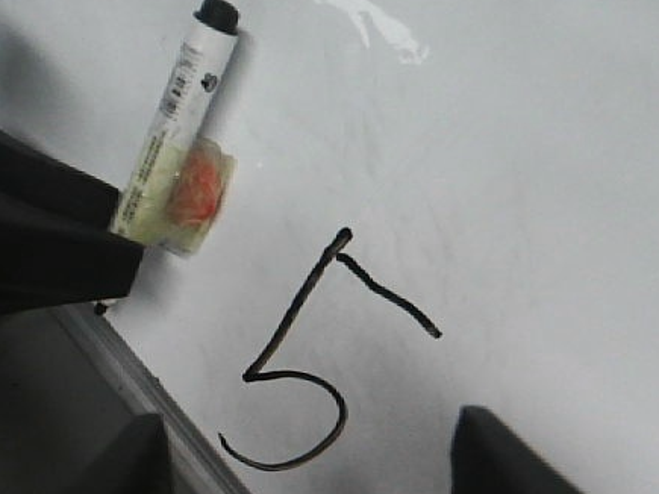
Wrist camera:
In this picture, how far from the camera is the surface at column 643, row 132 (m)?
Approx. 0.202 meters

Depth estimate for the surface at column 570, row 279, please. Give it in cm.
Approx. 21.6 centimeters

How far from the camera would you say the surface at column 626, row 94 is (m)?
Approx. 0.204 meters

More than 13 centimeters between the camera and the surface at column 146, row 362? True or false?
True

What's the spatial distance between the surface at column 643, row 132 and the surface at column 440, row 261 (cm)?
Approx. 7.0 centimeters

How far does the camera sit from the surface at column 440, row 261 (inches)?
Approx. 9.4 inches

